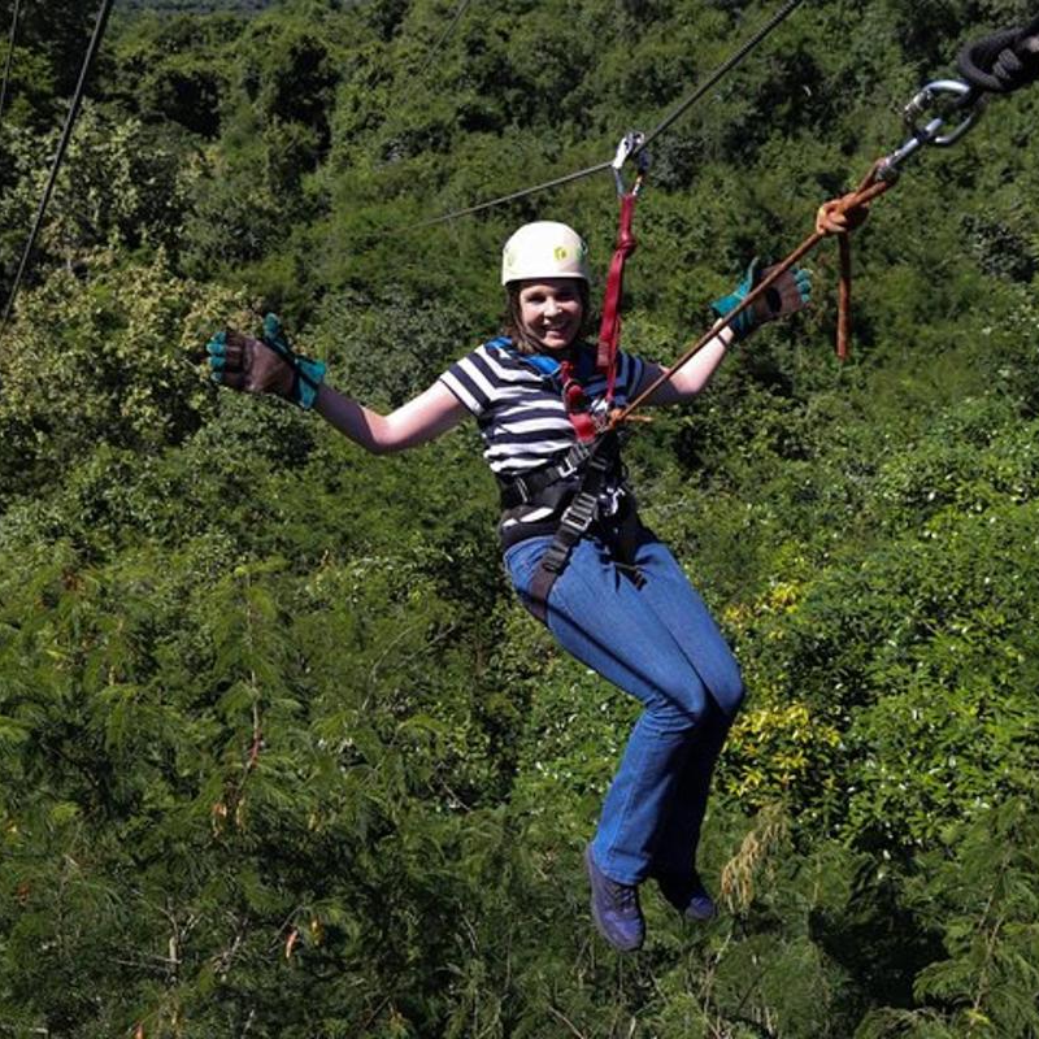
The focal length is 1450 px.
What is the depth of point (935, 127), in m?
2.848
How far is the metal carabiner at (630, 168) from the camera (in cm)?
366.2
